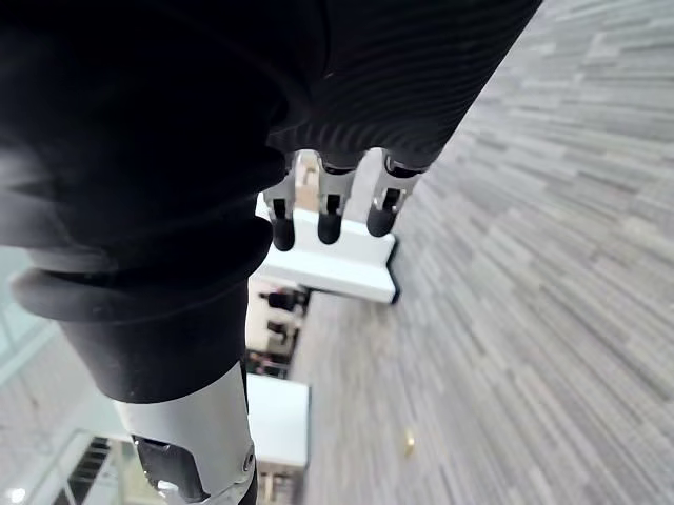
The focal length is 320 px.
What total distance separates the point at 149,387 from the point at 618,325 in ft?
2.794

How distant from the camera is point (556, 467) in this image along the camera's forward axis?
68.8cm

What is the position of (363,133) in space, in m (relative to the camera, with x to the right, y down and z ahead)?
(0.008, -0.031, 0.074)

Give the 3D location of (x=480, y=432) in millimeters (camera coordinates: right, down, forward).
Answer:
(435, 481, 905)

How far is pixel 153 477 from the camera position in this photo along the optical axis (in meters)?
0.079

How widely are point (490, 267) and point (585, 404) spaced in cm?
45.5

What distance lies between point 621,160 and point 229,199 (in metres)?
0.966

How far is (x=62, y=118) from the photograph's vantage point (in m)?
0.038

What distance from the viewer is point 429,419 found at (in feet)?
3.706

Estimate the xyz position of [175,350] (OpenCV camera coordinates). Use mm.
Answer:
(-30, 17, 62)

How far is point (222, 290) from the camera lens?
61mm

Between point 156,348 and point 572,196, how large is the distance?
1.002m

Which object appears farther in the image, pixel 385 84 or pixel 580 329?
pixel 580 329

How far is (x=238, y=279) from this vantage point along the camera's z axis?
0.061 metres

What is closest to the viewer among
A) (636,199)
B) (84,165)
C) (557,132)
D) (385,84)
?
(84,165)

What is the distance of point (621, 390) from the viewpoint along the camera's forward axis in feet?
1.982

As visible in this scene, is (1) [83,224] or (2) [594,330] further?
(2) [594,330]

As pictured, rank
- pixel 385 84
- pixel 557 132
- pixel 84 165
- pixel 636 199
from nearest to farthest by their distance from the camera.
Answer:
1. pixel 84 165
2. pixel 385 84
3. pixel 636 199
4. pixel 557 132

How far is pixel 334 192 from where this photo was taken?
16.4 cm

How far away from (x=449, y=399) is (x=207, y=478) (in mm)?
1137

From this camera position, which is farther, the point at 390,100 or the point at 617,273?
the point at 617,273

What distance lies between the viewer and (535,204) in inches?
35.62

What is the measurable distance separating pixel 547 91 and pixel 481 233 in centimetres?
46.0
